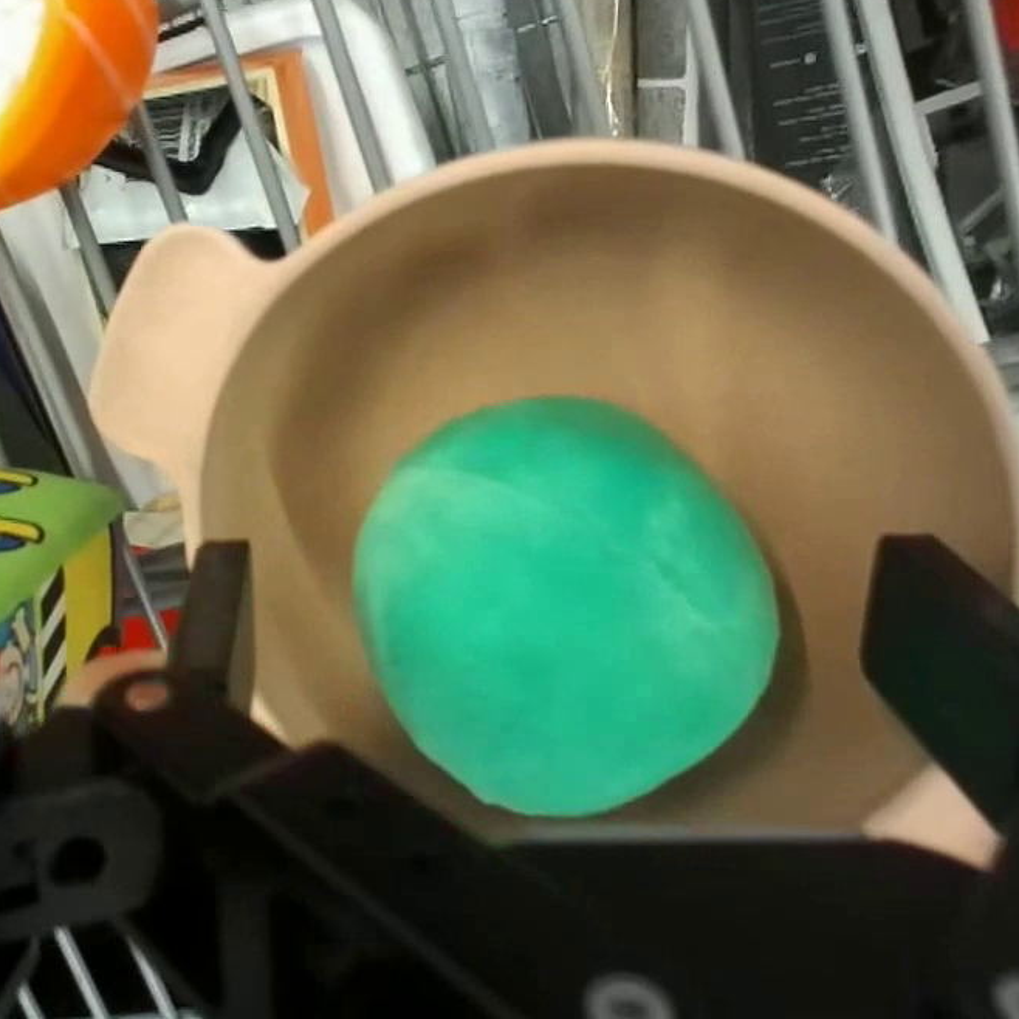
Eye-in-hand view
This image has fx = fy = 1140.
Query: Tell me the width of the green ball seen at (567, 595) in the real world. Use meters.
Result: 0.060 meters
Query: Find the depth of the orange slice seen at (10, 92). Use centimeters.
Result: 18.6 centimeters
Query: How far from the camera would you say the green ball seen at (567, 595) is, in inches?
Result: 6.4 inches
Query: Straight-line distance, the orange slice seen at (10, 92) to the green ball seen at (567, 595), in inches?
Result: 4.7 inches
